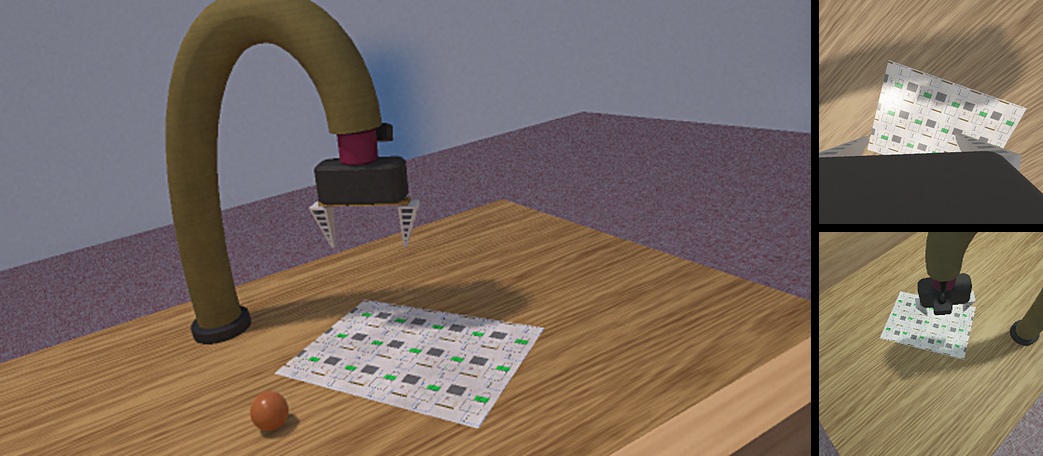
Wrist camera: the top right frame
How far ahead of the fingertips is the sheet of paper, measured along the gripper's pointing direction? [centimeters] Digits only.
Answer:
12.9
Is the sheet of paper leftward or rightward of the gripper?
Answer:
right
